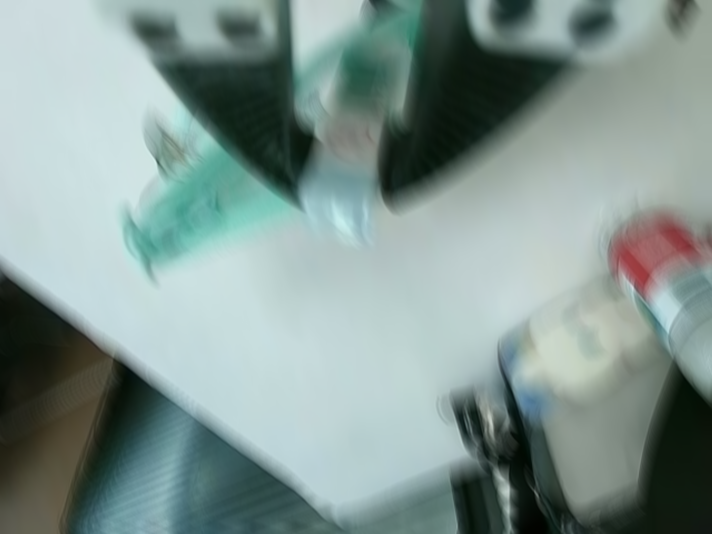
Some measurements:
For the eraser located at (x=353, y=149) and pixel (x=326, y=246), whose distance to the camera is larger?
Pixel (x=326, y=246)
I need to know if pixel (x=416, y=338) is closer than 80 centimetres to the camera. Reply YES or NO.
YES
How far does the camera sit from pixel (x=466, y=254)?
About 39.5 centimetres
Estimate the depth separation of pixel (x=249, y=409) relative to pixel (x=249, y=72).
About 41.0 centimetres
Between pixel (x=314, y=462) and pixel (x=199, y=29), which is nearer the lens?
Pixel (x=199, y=29)
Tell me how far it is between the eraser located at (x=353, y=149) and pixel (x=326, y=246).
About 26.5 centimetres
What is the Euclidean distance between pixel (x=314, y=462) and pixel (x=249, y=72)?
About 51.0 centimetres
